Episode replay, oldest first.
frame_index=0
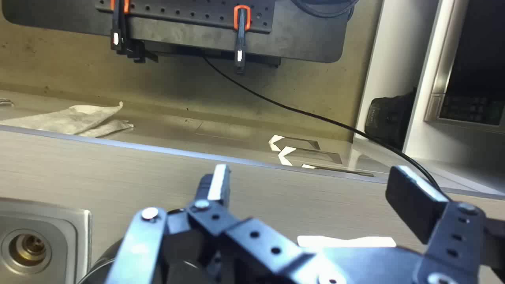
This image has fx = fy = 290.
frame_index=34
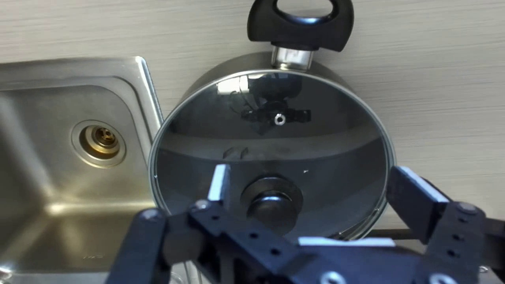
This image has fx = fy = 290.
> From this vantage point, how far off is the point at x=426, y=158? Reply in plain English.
The camera sees the point at x=426, y=158 at a depth of 40.8 centimetres.
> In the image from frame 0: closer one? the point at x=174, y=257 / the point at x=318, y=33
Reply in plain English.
Between the point at x=318, y=33 and the point at x=174, y=257, the nearer to the camera turns out to be the point at x=174, y=257.
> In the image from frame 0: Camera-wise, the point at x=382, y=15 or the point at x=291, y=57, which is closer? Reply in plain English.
In the comparison between the point at x=382, y=15 and the point at x=291, y=57, the closer to the camera is the point at x=291, y=57.
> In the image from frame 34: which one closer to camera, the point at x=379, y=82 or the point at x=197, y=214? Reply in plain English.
Weighing the point at x=379, y=82 against the point at x=197, y=214 for camera distance, the nearer is the point at x=197, y=214.
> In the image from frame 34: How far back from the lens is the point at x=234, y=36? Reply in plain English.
Judging by eye, the point at x=234, y=36 is 33.7 centimetres from the camera.
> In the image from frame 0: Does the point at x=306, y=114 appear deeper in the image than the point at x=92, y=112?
Yes
